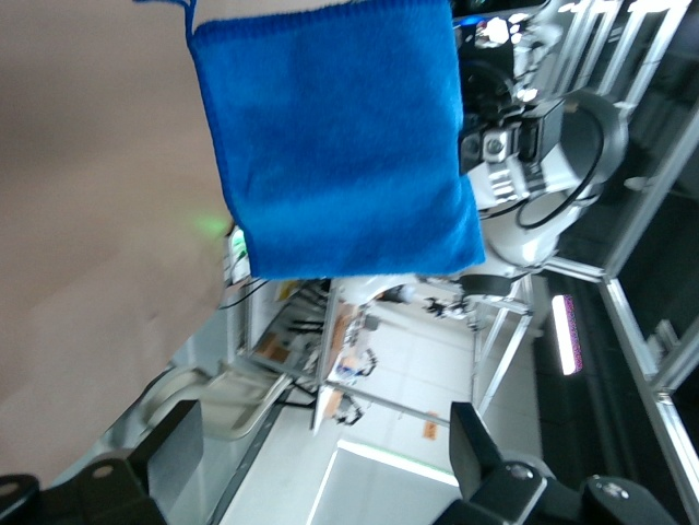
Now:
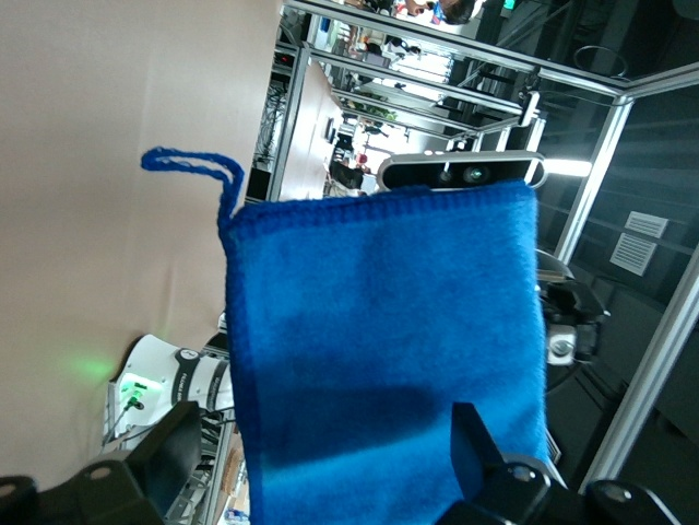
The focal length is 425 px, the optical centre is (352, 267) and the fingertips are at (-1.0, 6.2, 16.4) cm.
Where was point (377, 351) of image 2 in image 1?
[309, 131]
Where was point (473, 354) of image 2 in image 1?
[384, 136]
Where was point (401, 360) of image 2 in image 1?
[327, 138]
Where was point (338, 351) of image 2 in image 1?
[281, 132]
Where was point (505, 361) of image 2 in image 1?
[413, 143]
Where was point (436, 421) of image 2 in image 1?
[355, 184]
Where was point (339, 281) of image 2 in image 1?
[276, 80]
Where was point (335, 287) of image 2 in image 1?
[275, 84]
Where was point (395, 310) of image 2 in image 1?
[319, 100]
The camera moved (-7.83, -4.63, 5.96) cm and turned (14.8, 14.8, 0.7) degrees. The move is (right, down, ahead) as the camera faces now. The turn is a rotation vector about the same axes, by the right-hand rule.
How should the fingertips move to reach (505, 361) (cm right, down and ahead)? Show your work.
Same point in image 1: (413, 143)
Lens distortion: small
Corrected for the turn = (413, 143) rotated by (-14.8, -14.8, -0.7) degrees = (301, 257)
Disparity in x = 301 - 505 = -204 px
Pixels from centre = 301 - 352 = -51 px
Depth = (focal length * move right - pixels from centre * move ahead) / disparity = (425 * (-7.83) - (-51) * 5.96) / (-204) = (-3327.75 - (-303.96)) / (-204) = -3023.79 / (-204) = 14.8 cm
Right of the camera = (x - centre x) * depth / focal length = (505 - 352) * 14.8 / 425 = 5.3 cm
Down from the camera = (y - centre y) * depth / focal length = (361 - 267) * 14.8 / 425 = 3.3 cm
From the fingertips = (right, down, depth) - fingertips = (5.3, 3.3, 14.8) - (-1.0, 6.2, 16.4) = (6.3, -2.9, -1.6) cm
Between the fingers? no
